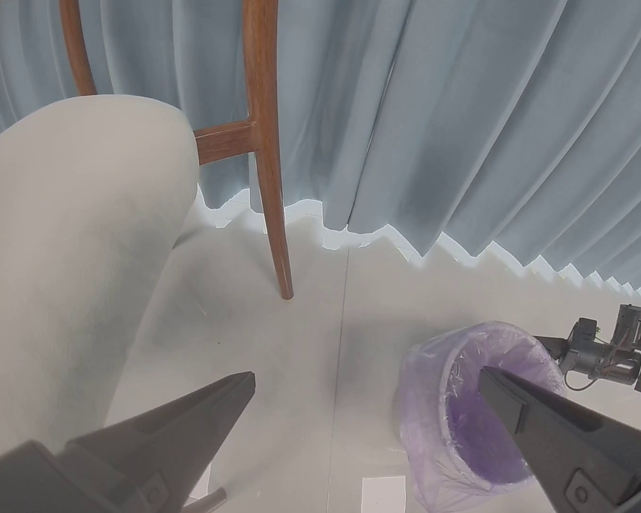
> Which one's further back, pixel (213, 357) or pixel (535, 313)?
pixel (535, 313)
> When you look at this photo, can you tell me which of the two, pixel (192, 136) or pixel (441, 274), is positioned farther away from the camera that took it?
pixel (441, 274)
> Report the depth value at pixel (391, 123). Give it in mm.
373 mm
> Quick sanity check: pixel (481, 420) more than 240 mm out from the camera?
yes
> Give the depth of pixel (269, 166) relative to the camera. Give it in mm.
253 mm
